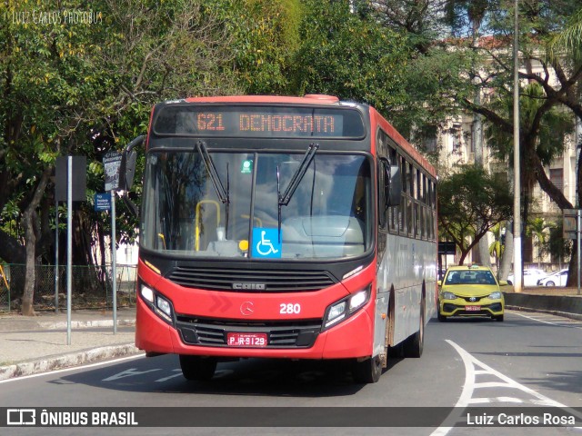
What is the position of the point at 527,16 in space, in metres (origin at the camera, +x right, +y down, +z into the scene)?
(9.25, -7.87, 42.03)

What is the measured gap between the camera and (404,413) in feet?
34.0

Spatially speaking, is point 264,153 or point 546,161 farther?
point 546,161

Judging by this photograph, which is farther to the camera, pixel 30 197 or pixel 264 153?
pixel 30 197

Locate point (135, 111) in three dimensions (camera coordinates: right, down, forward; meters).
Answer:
(-3.79, -2.60, 26.17)

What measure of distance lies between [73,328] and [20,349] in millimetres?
9488

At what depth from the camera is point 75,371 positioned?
1495cm

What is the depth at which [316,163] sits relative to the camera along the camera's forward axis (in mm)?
11953

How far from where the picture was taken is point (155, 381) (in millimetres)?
13422

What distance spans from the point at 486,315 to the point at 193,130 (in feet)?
63.8

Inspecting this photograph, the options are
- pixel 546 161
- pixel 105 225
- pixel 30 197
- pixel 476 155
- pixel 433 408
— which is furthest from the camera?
pixel 476 155

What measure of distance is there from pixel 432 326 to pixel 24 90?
11830 mm

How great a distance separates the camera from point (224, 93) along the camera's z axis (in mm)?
26750

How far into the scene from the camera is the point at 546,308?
37062 millimetres

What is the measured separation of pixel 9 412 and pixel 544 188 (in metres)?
38.9

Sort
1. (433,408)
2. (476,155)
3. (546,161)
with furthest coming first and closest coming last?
(476,155), (546,161), (433,408)

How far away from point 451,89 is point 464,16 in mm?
3409

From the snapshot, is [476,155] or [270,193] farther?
[476,155]

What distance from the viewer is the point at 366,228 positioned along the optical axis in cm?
1186

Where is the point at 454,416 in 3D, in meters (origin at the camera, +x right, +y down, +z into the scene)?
(1.54, 1.87, 10.12)

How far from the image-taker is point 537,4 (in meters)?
41.9

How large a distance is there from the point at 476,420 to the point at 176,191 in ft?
13.9

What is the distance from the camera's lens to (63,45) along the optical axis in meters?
24.2
